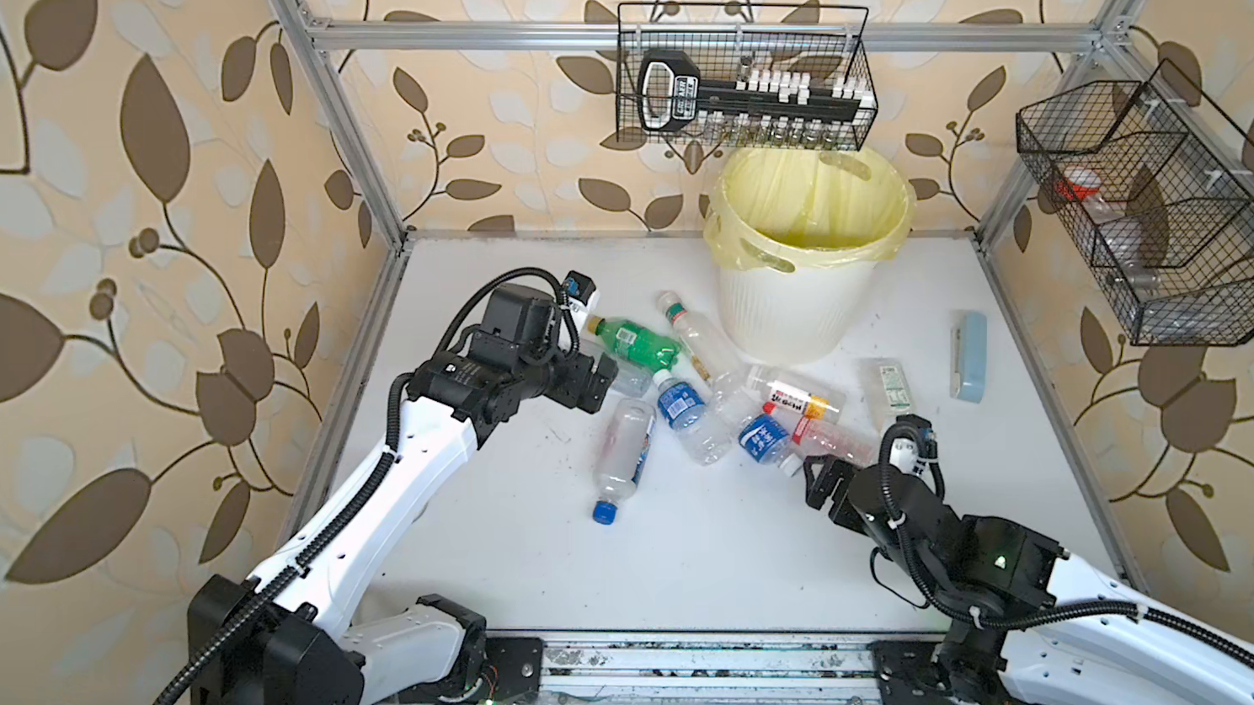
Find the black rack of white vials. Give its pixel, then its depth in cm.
(806, 108), 83.1 cm
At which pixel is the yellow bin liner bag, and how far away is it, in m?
(786, 210), 1.060 m
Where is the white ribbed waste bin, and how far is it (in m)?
(793, 317), 0.929 m
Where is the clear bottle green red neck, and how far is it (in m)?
(701, 343), 1.026 m
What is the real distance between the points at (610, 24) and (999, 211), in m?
0.809
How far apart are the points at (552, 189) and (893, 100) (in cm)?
62.1
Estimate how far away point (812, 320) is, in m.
0.932
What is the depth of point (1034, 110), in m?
0.852
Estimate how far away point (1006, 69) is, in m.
0.985
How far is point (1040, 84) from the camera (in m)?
1.003
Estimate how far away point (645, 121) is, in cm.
88.5
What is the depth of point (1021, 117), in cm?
86.1
